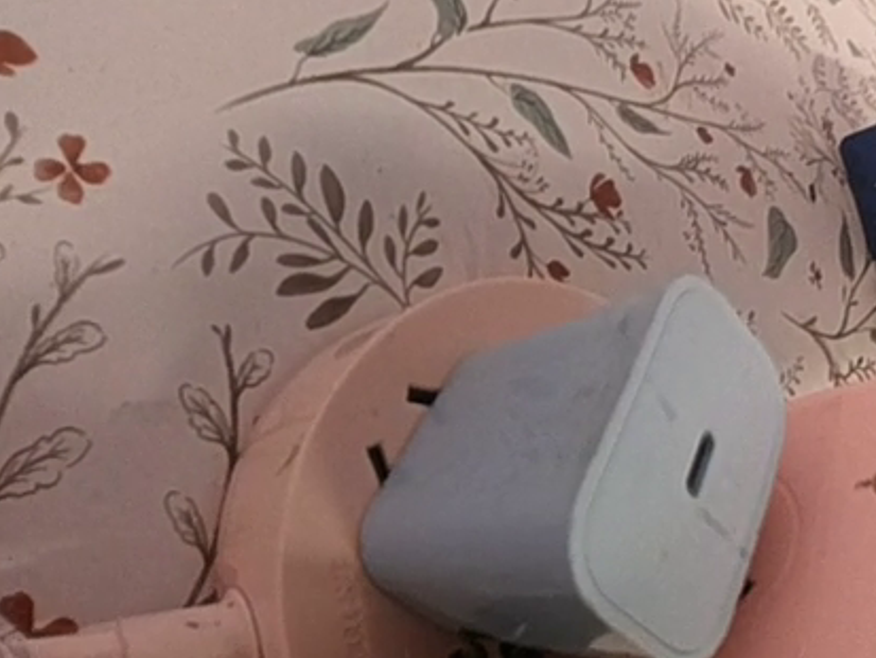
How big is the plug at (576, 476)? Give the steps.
Physical size ≈ 4.1 cm
Edge pixels: (529, 645), (625, 302)
Size in the image = √((625 - 529)² + (645 - 302)²) = 356 px
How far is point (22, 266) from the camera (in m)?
0.098
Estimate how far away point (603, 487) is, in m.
0.066
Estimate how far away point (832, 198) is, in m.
0.281
